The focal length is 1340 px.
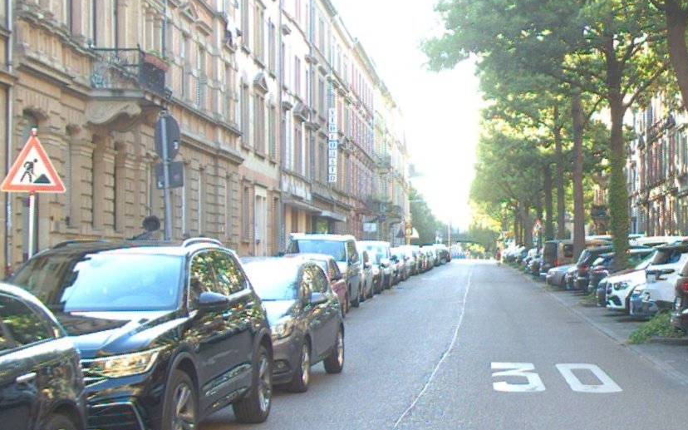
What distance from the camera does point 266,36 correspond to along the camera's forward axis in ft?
190

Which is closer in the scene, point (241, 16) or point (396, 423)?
point (396, 423)

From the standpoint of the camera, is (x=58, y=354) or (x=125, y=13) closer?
(x=58, y=354)

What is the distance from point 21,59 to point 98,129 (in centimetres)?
577

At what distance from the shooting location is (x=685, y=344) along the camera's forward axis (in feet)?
70.7

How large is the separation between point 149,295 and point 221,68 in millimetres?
34732

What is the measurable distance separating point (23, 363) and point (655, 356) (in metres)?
13.7

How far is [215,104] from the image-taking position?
46523 millimetres

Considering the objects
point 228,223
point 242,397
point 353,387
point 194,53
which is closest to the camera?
point 242,397

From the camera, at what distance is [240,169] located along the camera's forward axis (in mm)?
50841

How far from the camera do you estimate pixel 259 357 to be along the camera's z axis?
12207 mm

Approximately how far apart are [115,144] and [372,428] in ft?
75.9

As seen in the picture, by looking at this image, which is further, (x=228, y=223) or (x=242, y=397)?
(x=228, y=223)

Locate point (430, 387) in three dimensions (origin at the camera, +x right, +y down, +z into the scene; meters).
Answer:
(1.00, 1.93, 15.64)

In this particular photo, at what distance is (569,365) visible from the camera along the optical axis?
18646 mm

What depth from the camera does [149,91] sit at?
31728 mm

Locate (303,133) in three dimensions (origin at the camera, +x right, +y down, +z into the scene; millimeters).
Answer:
(-1956, -3913, 68620)

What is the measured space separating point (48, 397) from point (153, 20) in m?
30.4

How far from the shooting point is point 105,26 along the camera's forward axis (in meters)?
33.5

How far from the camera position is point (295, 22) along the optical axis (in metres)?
66.9

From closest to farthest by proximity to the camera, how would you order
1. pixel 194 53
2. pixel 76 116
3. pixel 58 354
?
pixel 58 354
pixel 76 116
pixel 194 53

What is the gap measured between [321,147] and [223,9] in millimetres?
30320

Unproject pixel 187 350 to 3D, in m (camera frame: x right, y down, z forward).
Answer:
(-1.15, 0.96, 10.22)
